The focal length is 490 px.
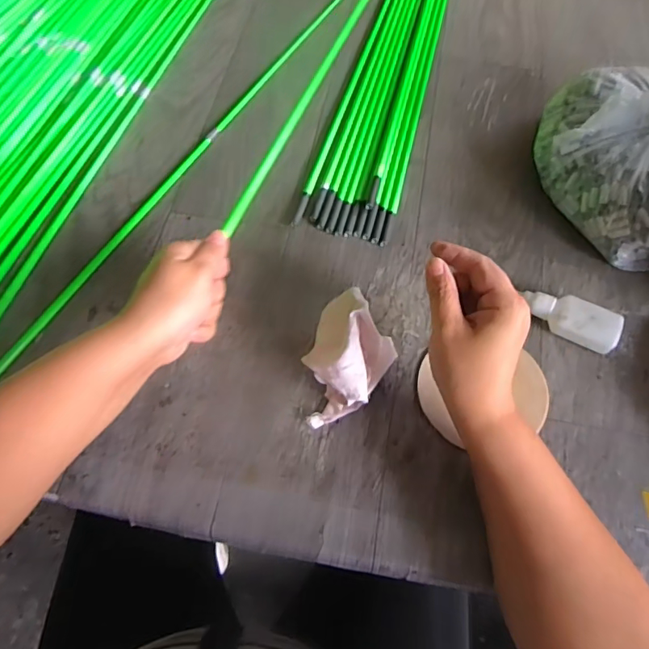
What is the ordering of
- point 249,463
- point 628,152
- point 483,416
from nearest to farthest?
point 483,416 → point 249,463 → point 628,152

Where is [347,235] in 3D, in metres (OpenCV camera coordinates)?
(0.023, -0.087, 0.483)

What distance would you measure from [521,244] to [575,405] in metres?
0.165

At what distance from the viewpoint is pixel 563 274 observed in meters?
0.460

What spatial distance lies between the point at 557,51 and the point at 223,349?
1.795ft

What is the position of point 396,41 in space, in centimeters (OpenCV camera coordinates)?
(8.8, -34.4, 60.5)

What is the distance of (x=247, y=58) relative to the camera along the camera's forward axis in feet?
1.959

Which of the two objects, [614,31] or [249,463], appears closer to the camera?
[249,463]

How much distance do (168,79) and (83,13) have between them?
5.81 inches

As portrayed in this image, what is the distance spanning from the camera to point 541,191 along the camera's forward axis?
50.4cm

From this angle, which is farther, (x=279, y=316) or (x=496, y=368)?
(x=279, y=316)

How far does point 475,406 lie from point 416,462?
93 mm

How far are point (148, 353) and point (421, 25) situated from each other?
539 mm

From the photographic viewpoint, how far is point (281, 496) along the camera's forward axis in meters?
0.373

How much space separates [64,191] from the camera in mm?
509

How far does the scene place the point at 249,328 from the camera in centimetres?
43.9

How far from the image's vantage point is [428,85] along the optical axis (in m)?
0.577

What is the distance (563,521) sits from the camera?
0.974ft

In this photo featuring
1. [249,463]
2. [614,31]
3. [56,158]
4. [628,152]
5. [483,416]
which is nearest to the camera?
[483,416]

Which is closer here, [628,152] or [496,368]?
[496,368]

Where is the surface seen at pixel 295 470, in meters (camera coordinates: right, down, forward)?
(-0.023, 0.114, 0.381)

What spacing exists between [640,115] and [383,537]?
437 mm

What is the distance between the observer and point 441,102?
0.565 meters
